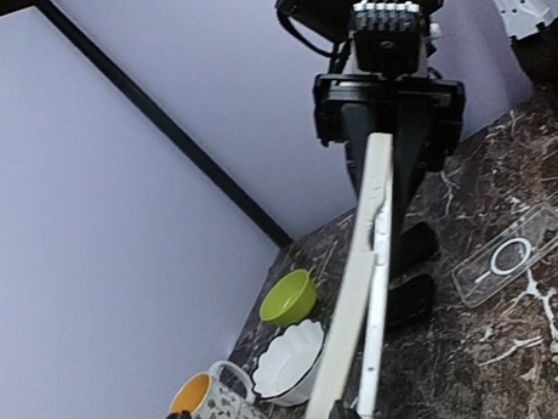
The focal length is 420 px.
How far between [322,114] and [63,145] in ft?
2.340

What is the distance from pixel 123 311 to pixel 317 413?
2.172 ft

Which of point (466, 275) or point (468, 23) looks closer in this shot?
point (466, 275)

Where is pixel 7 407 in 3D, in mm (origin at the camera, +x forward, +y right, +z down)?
(503, -419, 313)

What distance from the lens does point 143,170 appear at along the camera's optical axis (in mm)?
921

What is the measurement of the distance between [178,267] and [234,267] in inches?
6.17

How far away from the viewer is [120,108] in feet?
3.119

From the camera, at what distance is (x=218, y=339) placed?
33.52 inches

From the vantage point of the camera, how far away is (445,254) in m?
0.543

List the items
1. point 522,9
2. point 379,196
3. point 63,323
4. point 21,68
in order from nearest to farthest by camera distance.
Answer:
1. point 379,196
2. point 522,9
3. point 63,323
4. point 21,68

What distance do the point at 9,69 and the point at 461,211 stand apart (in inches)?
37.32

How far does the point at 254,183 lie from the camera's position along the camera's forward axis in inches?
41.98

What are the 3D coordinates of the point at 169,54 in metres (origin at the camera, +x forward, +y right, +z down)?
(0.907, -0.254, -0.365)

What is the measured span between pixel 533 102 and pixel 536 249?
34.8cm

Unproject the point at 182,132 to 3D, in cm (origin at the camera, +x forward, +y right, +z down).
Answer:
(102.6, -24.4, -19.4)

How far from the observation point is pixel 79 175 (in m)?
0.793

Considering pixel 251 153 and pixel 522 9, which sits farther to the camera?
pixel 251 153

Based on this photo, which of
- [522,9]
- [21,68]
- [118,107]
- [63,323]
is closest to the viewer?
[522,9]

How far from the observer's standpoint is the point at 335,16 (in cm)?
28.4

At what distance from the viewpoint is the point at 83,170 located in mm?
804

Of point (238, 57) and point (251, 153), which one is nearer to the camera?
point (238, 57)

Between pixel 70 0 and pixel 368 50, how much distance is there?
99.7cm

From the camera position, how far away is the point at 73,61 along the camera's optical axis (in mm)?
908
